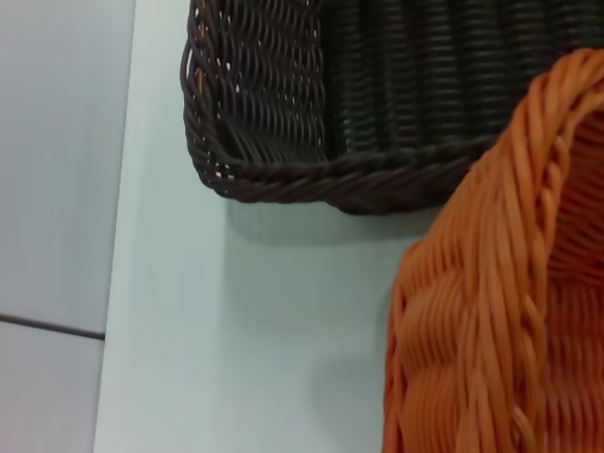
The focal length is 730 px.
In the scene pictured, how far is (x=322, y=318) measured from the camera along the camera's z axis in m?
0.38

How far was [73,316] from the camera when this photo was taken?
42.4 cm

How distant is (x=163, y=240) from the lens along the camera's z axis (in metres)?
0.44

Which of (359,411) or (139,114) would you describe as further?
(139,114)

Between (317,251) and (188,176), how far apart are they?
0.11 meters

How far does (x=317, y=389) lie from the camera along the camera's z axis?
1.220ft

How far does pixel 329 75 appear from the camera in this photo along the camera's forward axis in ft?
1.30

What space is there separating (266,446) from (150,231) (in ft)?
0.50

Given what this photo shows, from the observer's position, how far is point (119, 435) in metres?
0.42

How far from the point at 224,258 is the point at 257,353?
0.06 m

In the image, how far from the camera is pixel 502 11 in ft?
1.20

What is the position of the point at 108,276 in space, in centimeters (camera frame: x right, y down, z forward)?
(-12.2, 3.2, 45.4)

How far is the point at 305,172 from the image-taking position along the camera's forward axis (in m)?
0.29

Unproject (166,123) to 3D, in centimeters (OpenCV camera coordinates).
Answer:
(-8.7, -6.6, 46.5)

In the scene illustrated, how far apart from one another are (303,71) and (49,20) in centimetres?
16.9

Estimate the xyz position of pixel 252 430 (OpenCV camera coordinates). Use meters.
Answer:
(-0.026, 0.107, 0.382)

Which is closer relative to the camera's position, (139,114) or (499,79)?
(499,79)

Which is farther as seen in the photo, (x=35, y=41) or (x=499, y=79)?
(x=35, y=41)

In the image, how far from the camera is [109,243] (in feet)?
1.51

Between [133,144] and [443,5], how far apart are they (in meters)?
0.21

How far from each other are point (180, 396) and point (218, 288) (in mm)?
64
